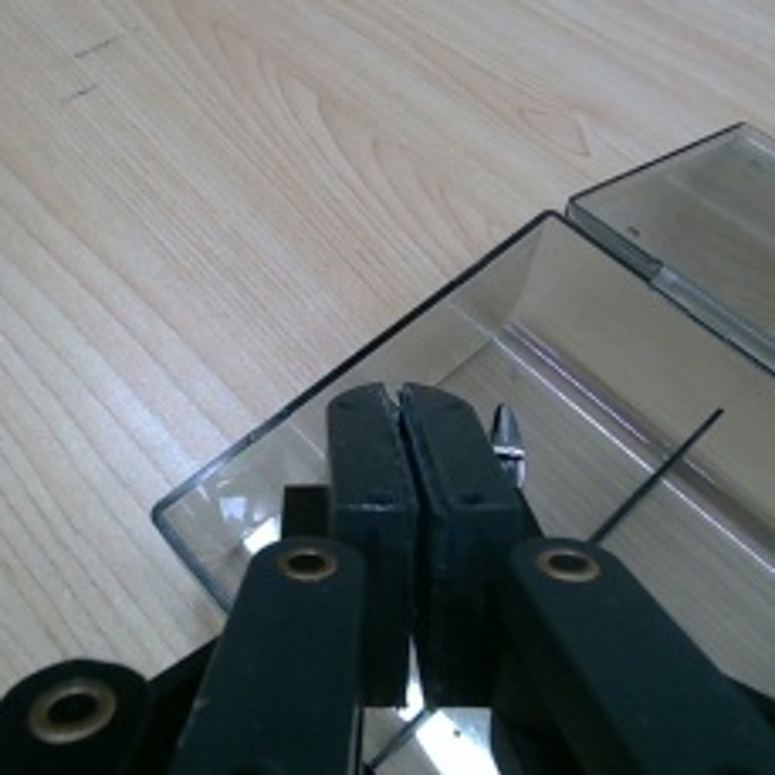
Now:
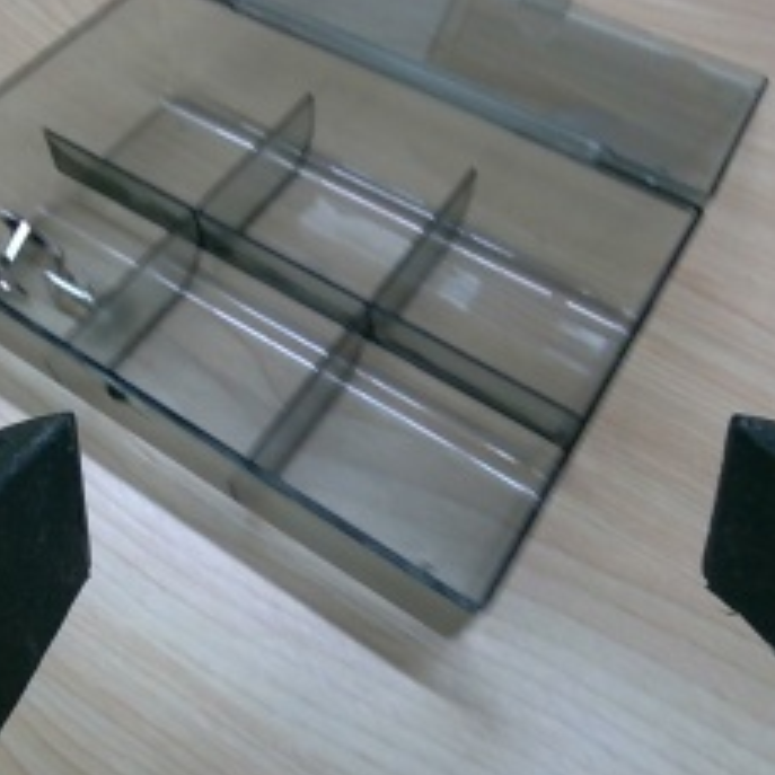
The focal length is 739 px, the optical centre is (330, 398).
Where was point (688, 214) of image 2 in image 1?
out of view
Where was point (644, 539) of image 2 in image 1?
out of view
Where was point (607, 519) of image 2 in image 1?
out of view
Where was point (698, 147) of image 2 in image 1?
out of view
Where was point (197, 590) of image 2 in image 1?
out of view
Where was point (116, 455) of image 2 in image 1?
out of view
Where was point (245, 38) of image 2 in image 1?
[648, 313]
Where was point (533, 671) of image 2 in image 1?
out of view
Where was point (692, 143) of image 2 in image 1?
out of view
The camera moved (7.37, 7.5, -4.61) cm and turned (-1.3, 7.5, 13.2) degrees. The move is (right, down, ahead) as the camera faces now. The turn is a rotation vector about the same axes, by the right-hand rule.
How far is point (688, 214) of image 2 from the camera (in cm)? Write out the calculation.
Same point in image 1: out of view, so can't triangulate
Estimated depth ≈ 18.8 cm
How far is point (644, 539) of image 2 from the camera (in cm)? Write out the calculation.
Same point in image 1: out of view, so can't triangulate
Estimated depth ≈ 19.0 cm
